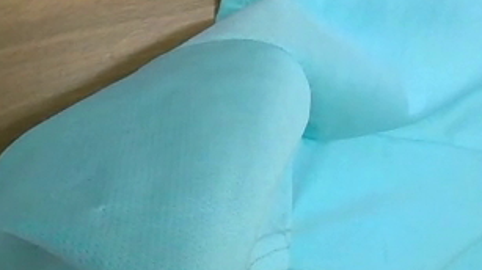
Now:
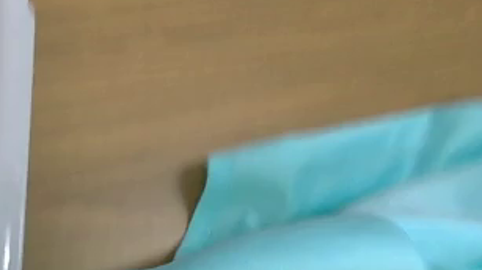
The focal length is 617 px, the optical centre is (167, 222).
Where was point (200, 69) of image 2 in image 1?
out of view
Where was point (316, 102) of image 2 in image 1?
out of view
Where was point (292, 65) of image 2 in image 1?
out of view
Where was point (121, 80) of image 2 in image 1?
out of view
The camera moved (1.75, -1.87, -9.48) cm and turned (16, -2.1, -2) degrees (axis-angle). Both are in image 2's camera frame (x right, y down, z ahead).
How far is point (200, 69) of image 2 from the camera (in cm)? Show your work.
Match in image 1: out of view, so can't triangulate
Depth by eye ≈ 41.6 cm
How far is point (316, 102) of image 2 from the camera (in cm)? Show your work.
Match in image 1: out of view, so can't triangulate
Depth by eye ≈ 44.5 cm
